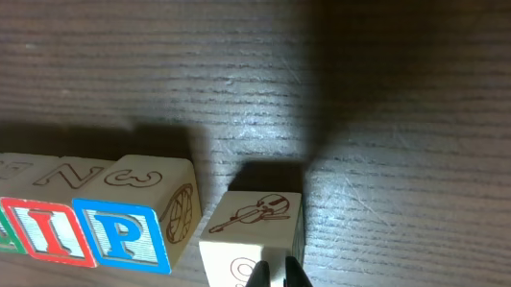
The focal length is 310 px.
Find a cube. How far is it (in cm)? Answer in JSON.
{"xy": [138, 211], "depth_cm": 9.7}
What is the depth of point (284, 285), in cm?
8.3
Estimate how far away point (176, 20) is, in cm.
9.4
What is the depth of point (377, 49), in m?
0.09
